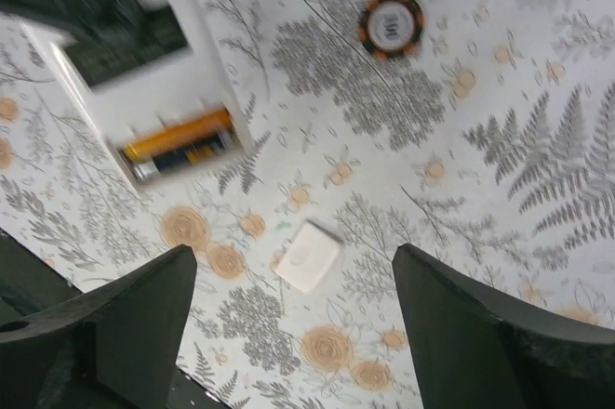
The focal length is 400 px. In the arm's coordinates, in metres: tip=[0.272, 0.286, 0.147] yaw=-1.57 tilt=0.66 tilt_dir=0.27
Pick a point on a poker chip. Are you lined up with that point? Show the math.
Poker chip: at (392, 18)
Spot straight below the gripper: (335, 181)
Error right in the image ≈ 0.033 m
Error up in the image ≈ 0.105 m
Image right, in the arm's axes = (cos(yaw), sin(yaw)) = (cos(-1.57), sin(-1.57)) = (0.001, -1.000)
Image up, in the arm's axes = (-sin(yaw), cos(yaw)) = (1.000, 0.001)
Move = error right × image right + error up × image up = 0.033 × (0.001, -1.000) + 0.105 × (1.000, 0.001) = (0.105, -0.033) m
Goal = tip + move = (0.272, 0.286) + (0.105, -0.033) = (0.377, 0.253) m
Distance to move = √(0.105² + (-0.033)²) = 0.110 m
Lined up (within 0.02 m)? 0.110 ≥ 0.02, so no
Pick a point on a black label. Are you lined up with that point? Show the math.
Black label: at (101, 59)
Spot straight below the gripper: (335, 181)
Error right in the image ≈ -0.060 m
Error up in the image ≈ 0.068 m
Image right, in the arm's axes = (cos(yaw), sin(yaw)) = (cos(-1.57), sin(-1.57)) = (0.001, -1.000)
Image up, in the arm's axes = (-sin(yaw), cos(yaw)) = (1.000, 0.001)
Move = error right × image right + error up × image up = -0.060 × (0.001, -1.000) + 0.068 × (1.000, 0.001) = (0.068, 0.060) m
Goal = tip + move = (0.272, 0.286) + (0.068, 0.060) = (0.340, 0.346) m
Distance to move = √(0.068² + 0.060²) = 0.091 m
Lined up (within 0.02 m)? 0.091 ≥ 0.02, so no
